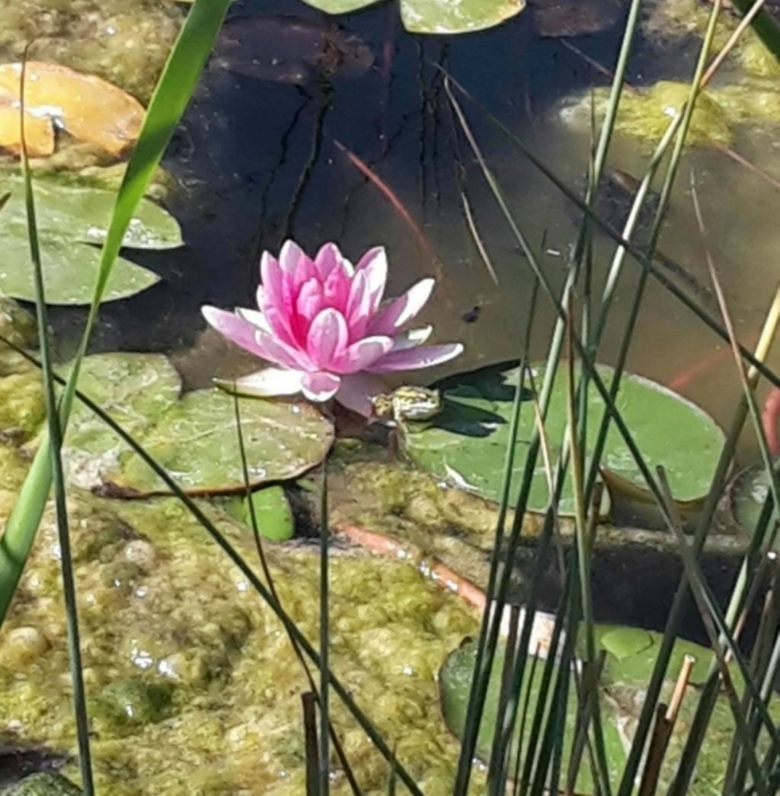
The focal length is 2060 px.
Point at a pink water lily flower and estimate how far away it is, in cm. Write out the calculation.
Location: (330, 326)
Endpoints: (206, 317), (461, 346)
Span in the image = sqrt((461 - 206)^2 + (346 - 317)^2) = 257 px
Physical span ≈ 11.9 cm
Depth = focal length * physical span / span in the image = 2060 * 11.9 / 257 = 95.4 cm
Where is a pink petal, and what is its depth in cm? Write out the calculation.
Location: (417, 357)
Endpoints: (369, 369), (462, 349)
Span in the image = sqrt((462 - 369)^2 + (369 - 349)^2) = 95 px
Physical span ≈ 4.5 cm
Depth = focal length * physical span / span in the image = 2060 * 4.5 / 95 = 97.6 cm
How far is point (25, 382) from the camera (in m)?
0.976
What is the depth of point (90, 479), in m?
0.922
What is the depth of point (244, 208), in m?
1.088
